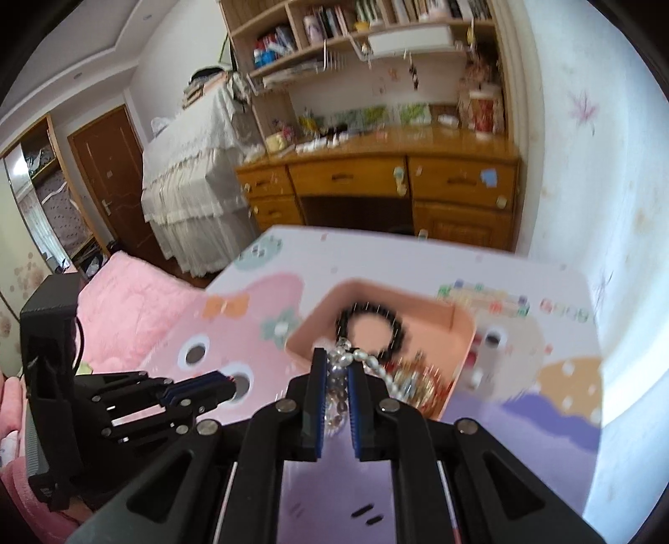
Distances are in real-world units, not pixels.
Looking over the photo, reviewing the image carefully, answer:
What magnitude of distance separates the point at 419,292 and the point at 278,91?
4.597ft

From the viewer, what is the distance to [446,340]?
0.892ft

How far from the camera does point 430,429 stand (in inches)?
2.64

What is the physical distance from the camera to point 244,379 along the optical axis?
301 millimetres

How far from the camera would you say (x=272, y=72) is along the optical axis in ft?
2.91

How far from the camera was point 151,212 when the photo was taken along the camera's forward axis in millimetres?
1753

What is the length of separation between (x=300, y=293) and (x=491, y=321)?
27.8 cm

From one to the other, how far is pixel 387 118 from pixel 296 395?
4.427 feet

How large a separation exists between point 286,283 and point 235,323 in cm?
10.8

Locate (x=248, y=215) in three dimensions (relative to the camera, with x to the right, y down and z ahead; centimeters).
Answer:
(-48.8, -40.6, 133.4)

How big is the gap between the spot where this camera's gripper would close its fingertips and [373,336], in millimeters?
181

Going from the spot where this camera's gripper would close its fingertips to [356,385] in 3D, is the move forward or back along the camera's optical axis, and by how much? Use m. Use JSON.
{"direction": "back", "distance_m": 0.038}

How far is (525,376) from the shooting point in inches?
8.19

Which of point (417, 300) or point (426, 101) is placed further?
point (426, 101)

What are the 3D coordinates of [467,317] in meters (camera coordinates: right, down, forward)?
(0.135, 0.030, 0.236)

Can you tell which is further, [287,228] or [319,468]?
[287,228]

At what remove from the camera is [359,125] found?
45.65 inches

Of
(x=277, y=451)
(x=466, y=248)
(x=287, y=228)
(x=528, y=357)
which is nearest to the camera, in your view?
(x=277, y=451)

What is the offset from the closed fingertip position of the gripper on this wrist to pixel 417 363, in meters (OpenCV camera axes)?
(0.087, 0.044, 0.131)

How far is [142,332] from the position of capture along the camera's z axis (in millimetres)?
636

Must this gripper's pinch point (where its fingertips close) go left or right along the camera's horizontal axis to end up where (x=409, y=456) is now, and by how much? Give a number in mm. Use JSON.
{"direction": "right", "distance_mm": 18}

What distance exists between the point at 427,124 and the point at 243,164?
88.5 cm

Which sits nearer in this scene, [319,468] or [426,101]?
[319,468]

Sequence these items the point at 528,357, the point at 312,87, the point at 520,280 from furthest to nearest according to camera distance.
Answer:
the point at 312,87 → the point at 520,280 → the point at 528,357

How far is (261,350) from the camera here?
0.33 meters

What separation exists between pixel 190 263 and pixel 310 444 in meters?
2.00

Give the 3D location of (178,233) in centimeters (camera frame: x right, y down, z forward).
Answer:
(-113.7, -40.0, 158.0)
